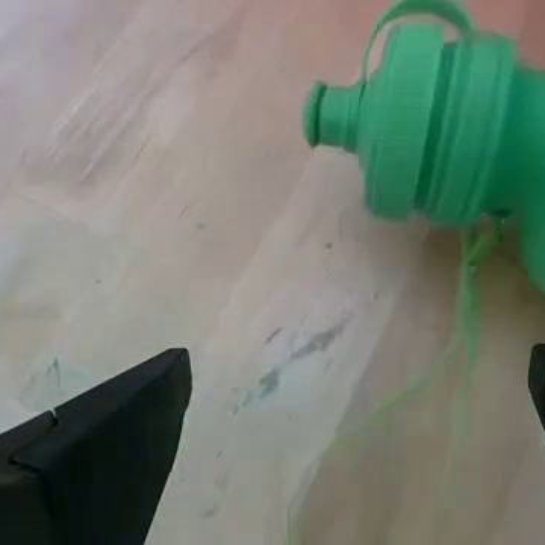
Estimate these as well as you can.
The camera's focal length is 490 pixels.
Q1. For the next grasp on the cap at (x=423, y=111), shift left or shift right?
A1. right

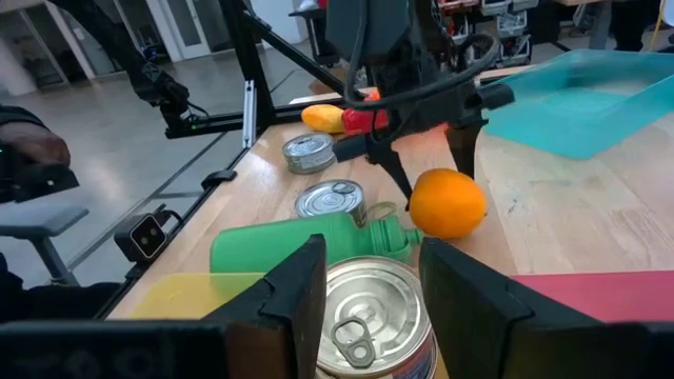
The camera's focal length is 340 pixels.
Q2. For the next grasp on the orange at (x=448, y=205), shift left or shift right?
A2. right

